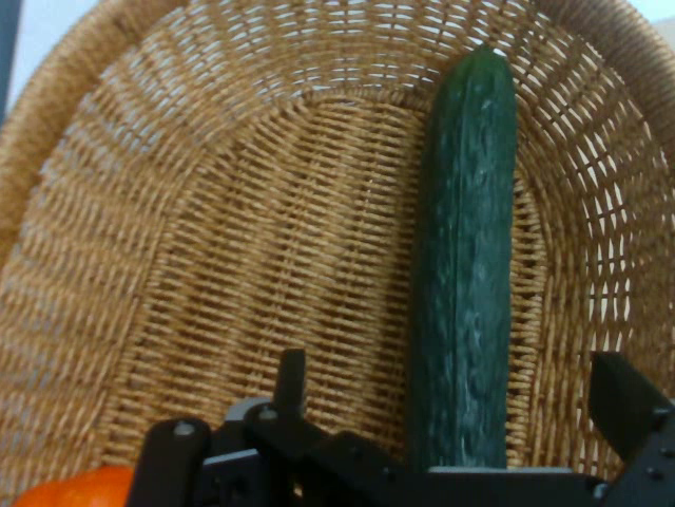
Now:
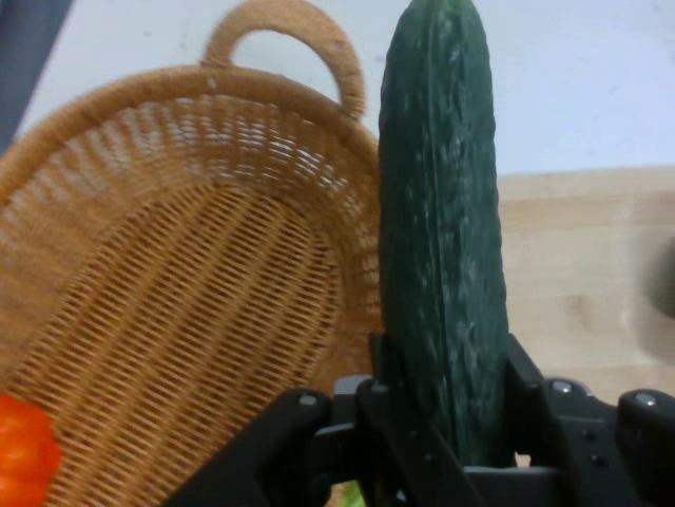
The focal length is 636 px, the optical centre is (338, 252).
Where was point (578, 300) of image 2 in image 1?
out of view
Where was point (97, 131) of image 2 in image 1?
[138, 52]
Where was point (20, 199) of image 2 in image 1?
[53, 172]
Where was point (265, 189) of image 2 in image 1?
[380, 95]
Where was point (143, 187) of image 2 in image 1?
[212, 127]
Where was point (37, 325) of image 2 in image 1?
[119, 351]
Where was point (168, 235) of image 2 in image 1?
[265, 186]
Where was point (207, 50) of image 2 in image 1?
out of view
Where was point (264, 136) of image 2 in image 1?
[365, 18]
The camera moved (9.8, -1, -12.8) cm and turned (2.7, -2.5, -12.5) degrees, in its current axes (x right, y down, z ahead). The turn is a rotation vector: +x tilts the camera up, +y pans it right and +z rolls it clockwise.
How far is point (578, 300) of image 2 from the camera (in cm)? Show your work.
In image 1: out of view, so can't triangulate
Depth by eye ~ 41.7 cm
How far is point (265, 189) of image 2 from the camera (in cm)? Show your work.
In image 1: (380, 95)
Lens distortion: small
Without the rotation = (380, 95) rotated by (-2.7, 2.5, 12.5) degrees = (437, 141)
Disparity in x = 437 - 265 = 172 px
Pixels from centre = 437 - 338 = 99 px
Depth = (focal length * move right - pixels from centre * move ahead) / disparity = (636 * 9.8 - 99 * (-12.8)) / 172 = (6232.8 - (-1267.2)) / 172 = 7500 / 172 = 43.6 cm
